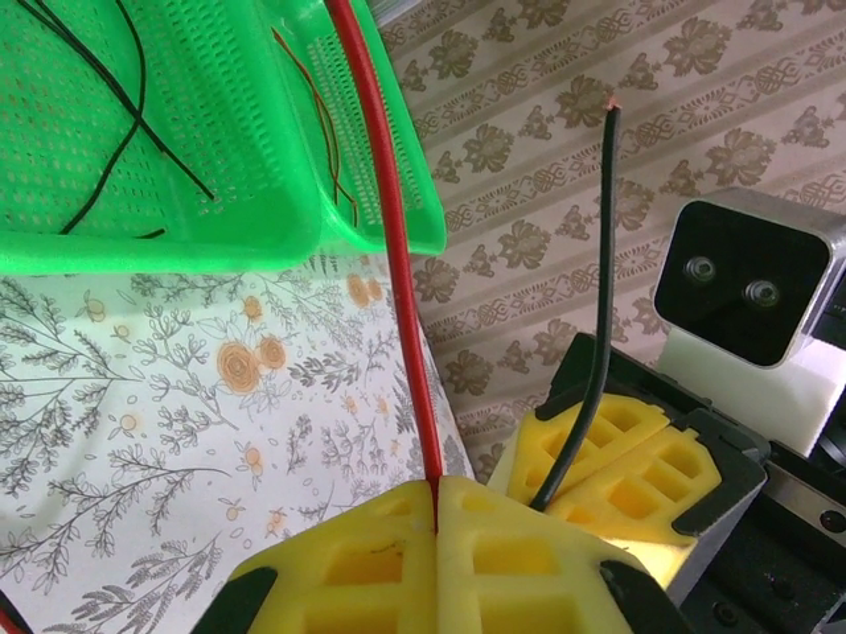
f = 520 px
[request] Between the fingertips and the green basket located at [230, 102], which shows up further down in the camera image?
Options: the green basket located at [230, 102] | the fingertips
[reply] the fingertips
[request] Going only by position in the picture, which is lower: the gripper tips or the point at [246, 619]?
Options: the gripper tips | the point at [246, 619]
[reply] the point at [246, 619]
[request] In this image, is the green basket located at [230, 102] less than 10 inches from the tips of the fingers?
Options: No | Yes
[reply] No
